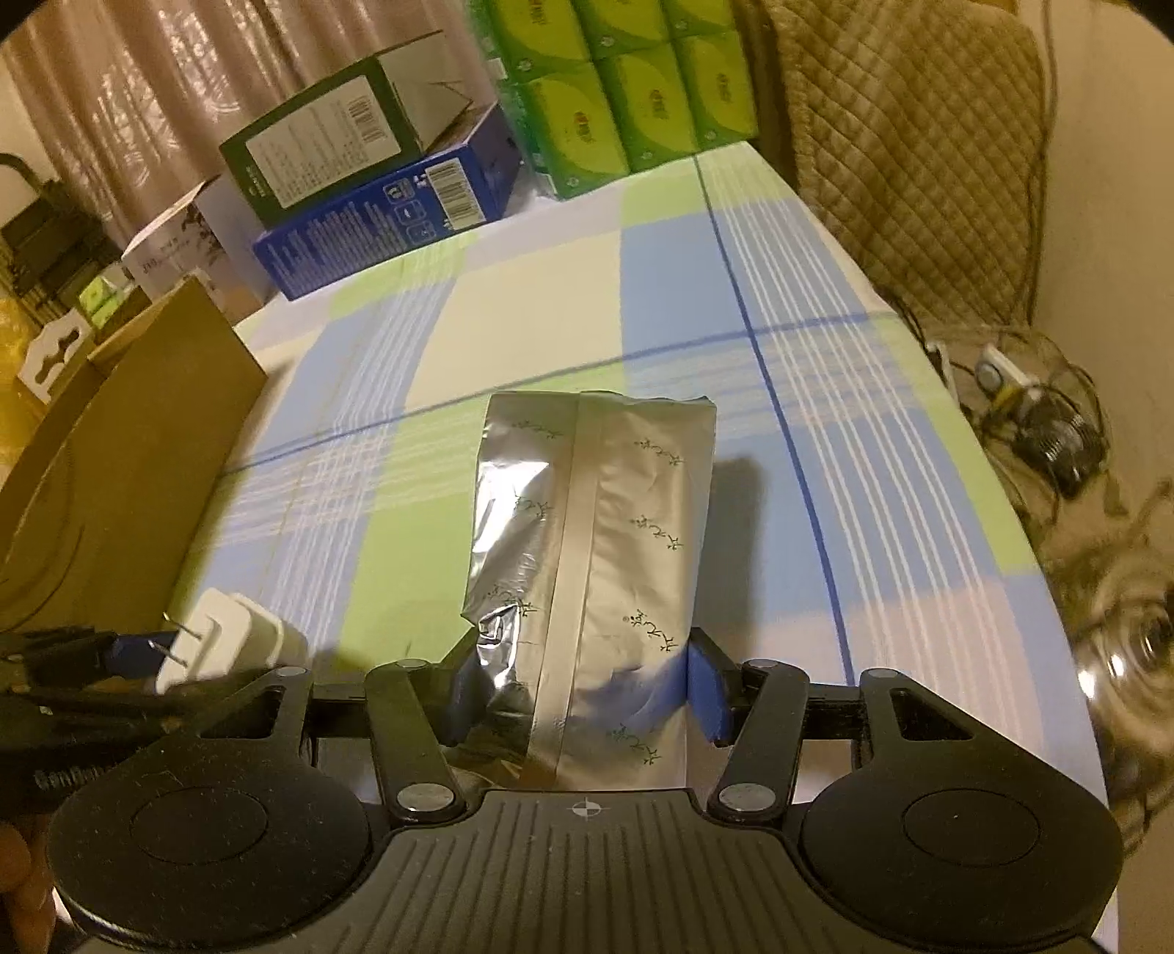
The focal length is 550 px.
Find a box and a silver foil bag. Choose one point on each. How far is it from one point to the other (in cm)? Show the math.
Box: pixel (373, 117), depth ≈ 37.8 cm
Silver foil bag: pixel (593, 488), depth ≈ 14.1 cm
Difference across the image ≈ 40.1 cm
Depth difference = 37.8 − 14.1 = 23.7 cm
Straight-line distance = √(difference across the image² + depth difference²) = √(40.1² + 23.7²) = 46.6 cm
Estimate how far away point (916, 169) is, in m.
0.49
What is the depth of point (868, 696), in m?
0.07
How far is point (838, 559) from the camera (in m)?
0.20
